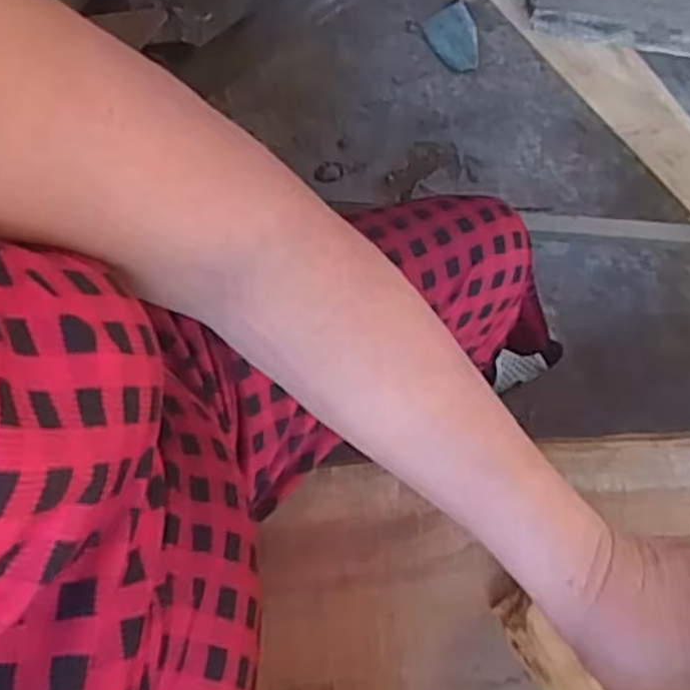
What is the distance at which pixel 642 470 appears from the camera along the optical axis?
61.1cm

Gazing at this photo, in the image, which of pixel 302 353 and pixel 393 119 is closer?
pixel 302 353

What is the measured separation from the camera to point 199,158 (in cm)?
26.5

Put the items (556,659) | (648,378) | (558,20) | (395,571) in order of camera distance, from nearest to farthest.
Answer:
(558,20) < (556,659) < (395,571) < (648,378)

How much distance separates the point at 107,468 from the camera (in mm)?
230

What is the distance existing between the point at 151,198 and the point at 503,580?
0.416m

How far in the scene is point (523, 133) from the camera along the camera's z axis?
3.831 ft

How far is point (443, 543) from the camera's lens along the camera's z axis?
579 millimetres

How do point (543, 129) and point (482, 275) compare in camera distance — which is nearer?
point (482, 275)

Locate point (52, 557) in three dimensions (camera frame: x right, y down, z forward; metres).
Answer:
(-0.074, 0.052, 0.223)

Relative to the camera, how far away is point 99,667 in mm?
265

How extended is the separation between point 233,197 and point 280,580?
343mm

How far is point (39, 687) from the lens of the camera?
0.793 feet

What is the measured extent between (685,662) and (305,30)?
1.095 meters

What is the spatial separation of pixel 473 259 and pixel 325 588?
9.34 inches

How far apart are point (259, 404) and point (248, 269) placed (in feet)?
0.627

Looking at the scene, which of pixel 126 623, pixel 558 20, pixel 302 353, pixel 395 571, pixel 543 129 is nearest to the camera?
pixel 126 623

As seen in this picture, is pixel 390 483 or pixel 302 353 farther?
pixel 390 483

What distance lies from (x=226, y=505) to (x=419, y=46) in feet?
3.423

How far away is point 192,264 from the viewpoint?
0.296m

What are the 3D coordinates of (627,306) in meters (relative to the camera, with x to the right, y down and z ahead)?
(0.381, -0.054, 1.048)

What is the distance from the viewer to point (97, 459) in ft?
0.741

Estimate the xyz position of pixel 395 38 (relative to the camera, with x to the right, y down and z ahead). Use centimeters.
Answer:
(8.2, -50.5, 124.1)
